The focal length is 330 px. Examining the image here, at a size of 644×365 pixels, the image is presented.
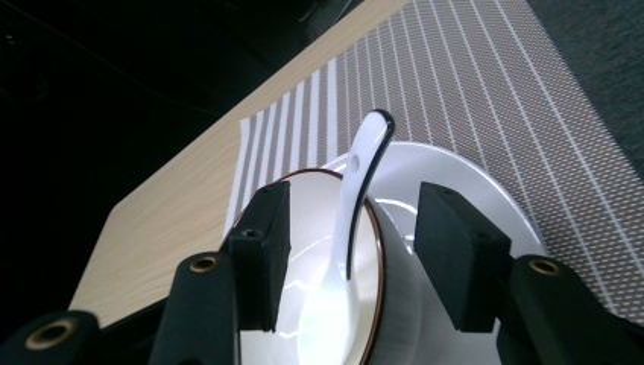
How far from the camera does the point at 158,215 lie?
19.63 inches

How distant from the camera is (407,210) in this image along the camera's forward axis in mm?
192

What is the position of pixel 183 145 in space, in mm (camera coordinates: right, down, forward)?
(-654, -175, 1557)

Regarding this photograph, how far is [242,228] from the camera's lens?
0.07m

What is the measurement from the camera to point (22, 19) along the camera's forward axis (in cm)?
116.2

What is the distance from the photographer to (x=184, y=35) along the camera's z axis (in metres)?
1.38

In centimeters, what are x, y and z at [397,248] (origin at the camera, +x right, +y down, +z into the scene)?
(2.4, 2.1, 10.3)

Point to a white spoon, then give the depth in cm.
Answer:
[357,189], 12.3 cm

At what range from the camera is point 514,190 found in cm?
16.0

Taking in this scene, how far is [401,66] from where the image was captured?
0.854ft

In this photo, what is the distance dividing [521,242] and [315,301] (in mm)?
98

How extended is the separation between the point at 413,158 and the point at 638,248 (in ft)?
0.34

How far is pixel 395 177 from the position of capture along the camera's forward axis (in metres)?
0.20

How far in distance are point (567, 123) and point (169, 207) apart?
0.47 metres

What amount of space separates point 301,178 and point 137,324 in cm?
10.9

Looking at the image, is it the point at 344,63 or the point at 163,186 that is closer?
the point at 344,63

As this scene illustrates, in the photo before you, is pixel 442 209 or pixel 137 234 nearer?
pixel 442 209

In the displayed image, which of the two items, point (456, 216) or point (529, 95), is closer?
point (456, 216)
